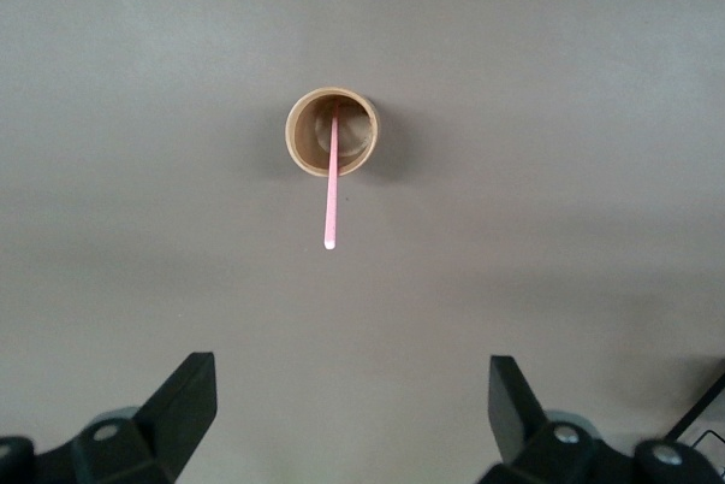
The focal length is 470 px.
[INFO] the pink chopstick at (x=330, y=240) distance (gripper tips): 188 mm.
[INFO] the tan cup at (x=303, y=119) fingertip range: 316 mm.
